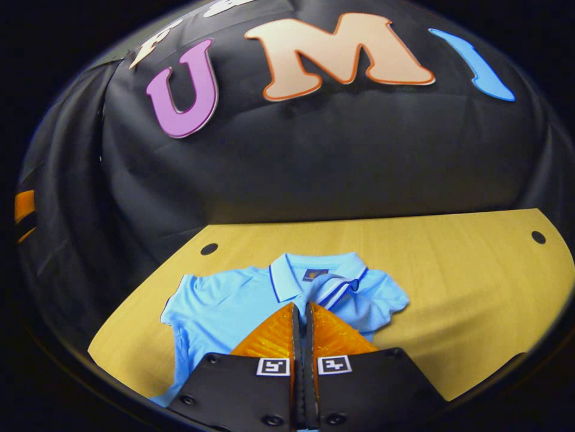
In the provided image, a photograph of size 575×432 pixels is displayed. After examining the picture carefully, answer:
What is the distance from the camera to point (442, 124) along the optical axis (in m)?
0.241

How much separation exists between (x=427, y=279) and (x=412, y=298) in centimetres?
4.4

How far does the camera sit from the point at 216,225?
1.893 ft

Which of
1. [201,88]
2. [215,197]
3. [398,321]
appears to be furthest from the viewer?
[215,197]

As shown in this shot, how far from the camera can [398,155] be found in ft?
1.031

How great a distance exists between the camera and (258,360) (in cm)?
6.2

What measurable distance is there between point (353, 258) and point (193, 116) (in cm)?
49.5

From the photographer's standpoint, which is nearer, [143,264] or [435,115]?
[435,115]

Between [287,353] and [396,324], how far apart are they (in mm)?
174

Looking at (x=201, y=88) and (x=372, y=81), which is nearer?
(x=372, y=81)

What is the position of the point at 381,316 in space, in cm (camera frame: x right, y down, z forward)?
(10.9, 13.5, 17.8)

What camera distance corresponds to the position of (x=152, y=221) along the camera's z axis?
1.835 ft

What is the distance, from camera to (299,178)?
1.350 ft

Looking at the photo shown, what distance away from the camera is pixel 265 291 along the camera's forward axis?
11.55 inches

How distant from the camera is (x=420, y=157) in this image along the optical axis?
0.978 feet

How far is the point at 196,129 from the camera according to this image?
0.388 m

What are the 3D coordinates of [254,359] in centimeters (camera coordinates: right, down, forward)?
(-1.7, 7.3, 6.3)

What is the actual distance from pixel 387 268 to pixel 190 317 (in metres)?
0.337

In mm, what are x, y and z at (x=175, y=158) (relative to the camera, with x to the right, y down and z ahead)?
(-303, -176, 432)

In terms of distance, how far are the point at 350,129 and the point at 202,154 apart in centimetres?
35.3

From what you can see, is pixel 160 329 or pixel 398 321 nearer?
pixel 398 321

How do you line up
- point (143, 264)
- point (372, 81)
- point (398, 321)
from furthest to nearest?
point (143, 264) → point (372, 81) → point (398, 321)

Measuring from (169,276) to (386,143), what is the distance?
1.850ft
